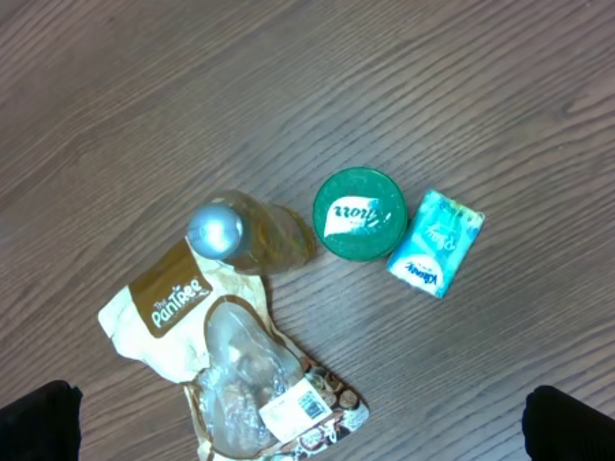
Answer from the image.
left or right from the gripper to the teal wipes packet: right
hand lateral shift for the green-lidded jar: right by 31 millimetres
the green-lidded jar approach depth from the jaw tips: 209 millimetres
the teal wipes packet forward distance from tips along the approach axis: 243 millimetres
